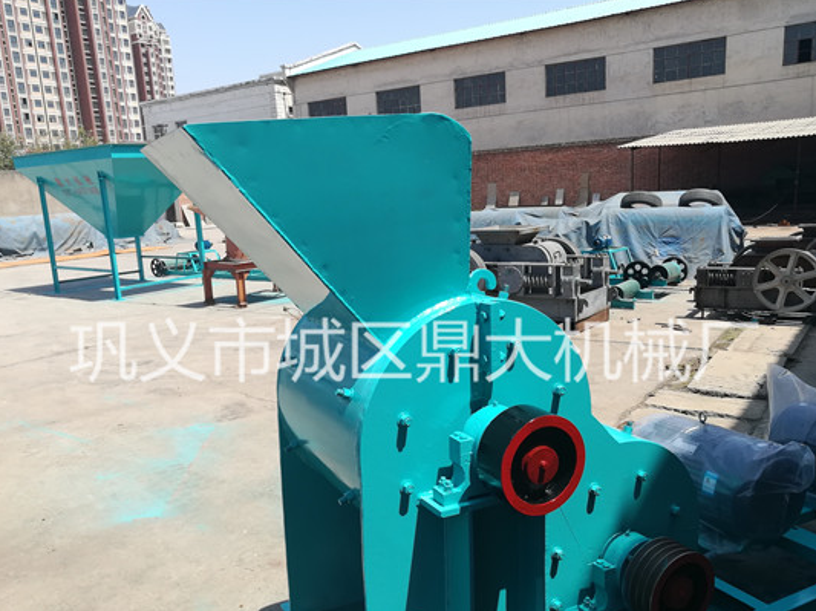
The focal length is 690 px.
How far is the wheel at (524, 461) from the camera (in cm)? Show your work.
Endpoints: (529, 405), (529, 516)
Actual size ≈ 26.4 cm
Size in the image = 516 − 405 = 111 px
Depth = focal length × actual size / size in the image = 690 × 26.4 / 111 = 164.1 cm
